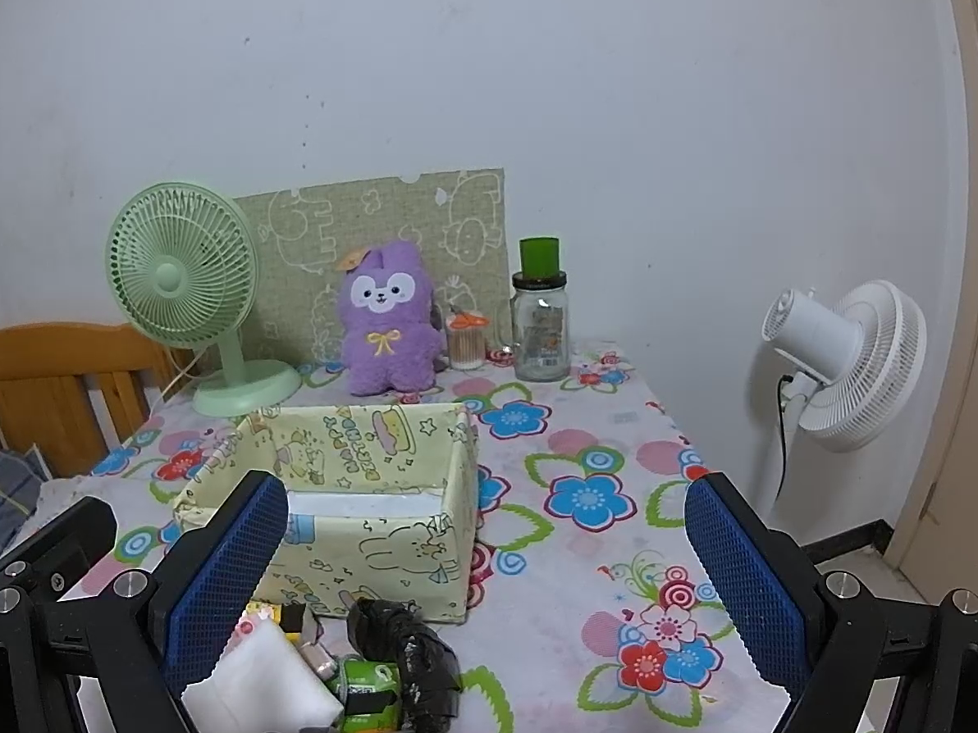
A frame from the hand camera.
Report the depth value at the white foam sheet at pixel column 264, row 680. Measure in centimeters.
The depth is 20.2 cm.
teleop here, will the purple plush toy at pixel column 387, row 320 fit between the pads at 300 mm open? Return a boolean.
True
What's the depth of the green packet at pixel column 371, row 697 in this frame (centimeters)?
The depth is 22.5 cm.
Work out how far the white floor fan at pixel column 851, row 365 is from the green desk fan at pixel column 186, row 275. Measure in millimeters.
Looks like 918 mm.
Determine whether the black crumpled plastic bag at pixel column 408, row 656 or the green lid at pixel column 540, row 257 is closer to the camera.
The nearer one is the black crumpled plastic bag.
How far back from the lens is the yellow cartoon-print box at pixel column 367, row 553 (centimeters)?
It's roughly 27.6 cm from the lens.
